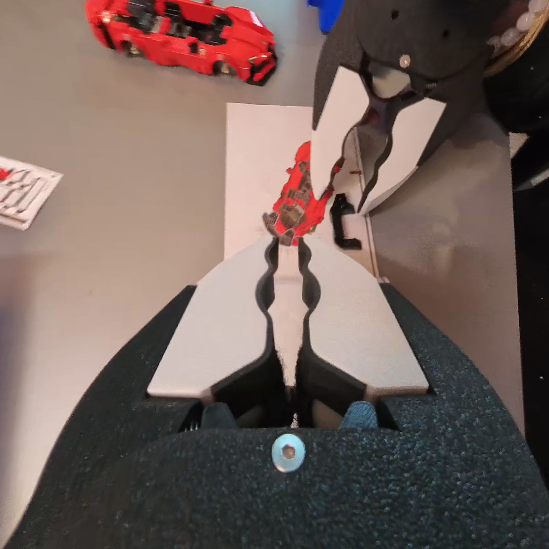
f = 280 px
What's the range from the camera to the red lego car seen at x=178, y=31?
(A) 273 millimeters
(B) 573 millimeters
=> (A) 273 millimeters
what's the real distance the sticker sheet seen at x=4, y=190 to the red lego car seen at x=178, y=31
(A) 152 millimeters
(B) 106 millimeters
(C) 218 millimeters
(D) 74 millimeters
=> (C) 218 millimeters
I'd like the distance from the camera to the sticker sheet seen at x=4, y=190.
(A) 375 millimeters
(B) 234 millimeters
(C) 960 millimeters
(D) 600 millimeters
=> (B) 234 millimeters
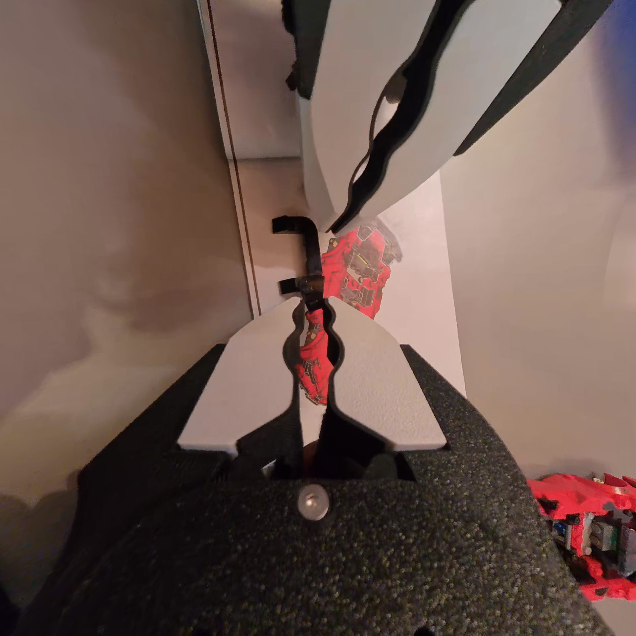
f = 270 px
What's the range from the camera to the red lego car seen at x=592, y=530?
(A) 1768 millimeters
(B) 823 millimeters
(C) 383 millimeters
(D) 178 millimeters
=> (D) 178 millimeters
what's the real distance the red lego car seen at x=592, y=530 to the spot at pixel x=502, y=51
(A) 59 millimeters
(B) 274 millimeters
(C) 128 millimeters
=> (B) 274 millimeters
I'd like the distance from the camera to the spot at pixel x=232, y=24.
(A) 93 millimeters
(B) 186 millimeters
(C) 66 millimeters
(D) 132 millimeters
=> (D) 132 millimeters
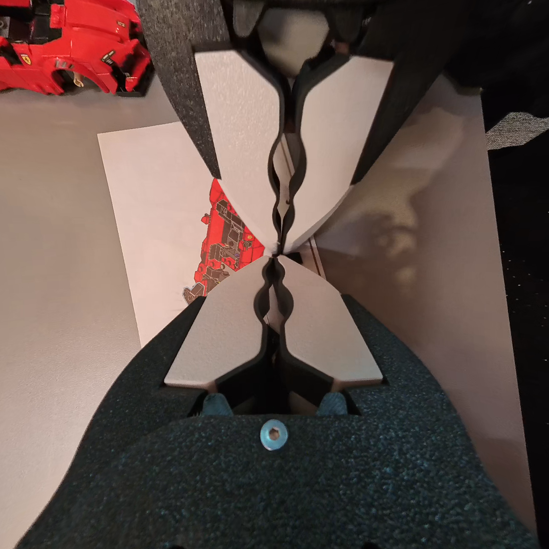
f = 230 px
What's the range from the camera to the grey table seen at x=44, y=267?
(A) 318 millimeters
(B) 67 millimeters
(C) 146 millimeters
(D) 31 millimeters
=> (C) 146 millimeters
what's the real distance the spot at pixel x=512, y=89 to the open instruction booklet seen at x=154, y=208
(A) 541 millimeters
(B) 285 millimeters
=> (B) 285 millimeters
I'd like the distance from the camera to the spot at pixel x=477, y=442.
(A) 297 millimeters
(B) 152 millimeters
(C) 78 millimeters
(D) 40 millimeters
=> (B) 152 millimeters
